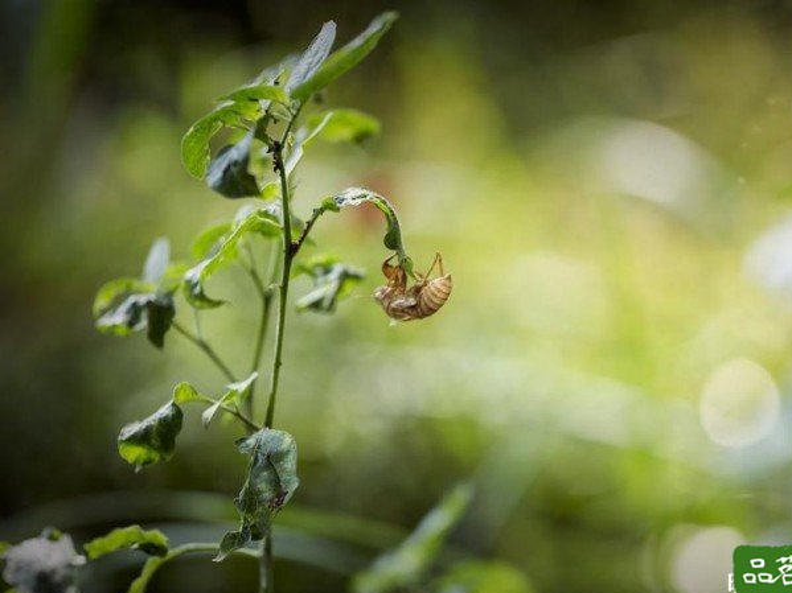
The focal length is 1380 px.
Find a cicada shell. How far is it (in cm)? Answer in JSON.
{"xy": [413, 295], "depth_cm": 51.8}
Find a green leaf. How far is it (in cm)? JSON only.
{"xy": [263, 486], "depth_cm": 45.4}
